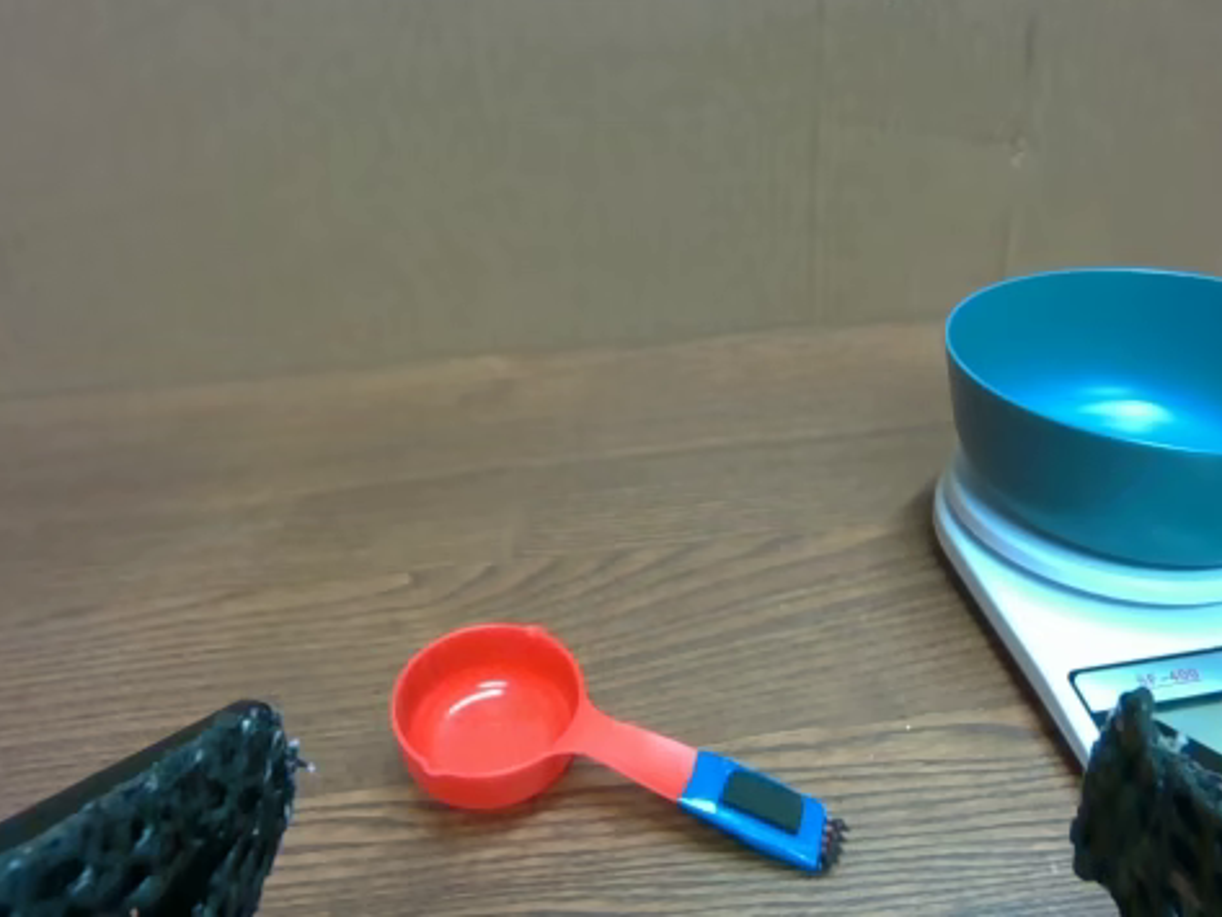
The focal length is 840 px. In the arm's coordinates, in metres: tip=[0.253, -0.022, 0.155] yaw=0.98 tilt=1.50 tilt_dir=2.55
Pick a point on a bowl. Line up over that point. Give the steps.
Bowl: at (1189, 409)
Where the gripper would land: below the picture
Error right in the picture ≈ 0.224 m
Error up in the picture ≈ 0.283 m
Picture right, in the arm's axes = (cos(yaw), sin(yaw)) = (cos(0.98), sin(0.98)) = (0.557, 0.830)
Picture up, in the arm's axes = (-sin(yaw), cos(yaw)) = (-0.830, 0.557)
Move = error right × picture right + error up × picture up = 0.224 × (0.557, 0.830) + 0.283 × (-0.830, 0.557) = (-0.110, 0.344) m
Target = tip + move = (0.253, -0.022) + (-0.110, 0.344) = (0.143, 0.322) m
Length of the move = √((-0.110)² + 0.344²) = 0.361 m
Lined up already (within 0.02 m)? 0.361 ≥ 0.02, so no
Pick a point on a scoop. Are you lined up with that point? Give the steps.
Scoop: at (499, 719)
Where the gripper would land: below the picture
Error right in the picture ≈ -0.077 m
Error up in the picture ≈ 0.146 m
Picture right, in the arm's axes = (cos(yaw), sin(yaw)) = (cos(0.98), sin(0.98)) = (0.557, 0.830)
Picture up, in the arm's axes = (-sin(yaw), cos(yaw)) = (-0.830, 0.557)
Move = error right × picture right + error up × picture up = -0.077 × (0.557, 0.830) + 0.146 × (-0.830, 0.557) = (-0.164, 0.017) m
Target = tip + move = (0.253, -0.022) + (-0.164, 0.017) = (0.089, -0.005) m
Length of the move = √((-0.164)² + 0.017²) = 0.165 m
Lined up (within 0.02 m)? 0.165 ≥ 0.02, so no
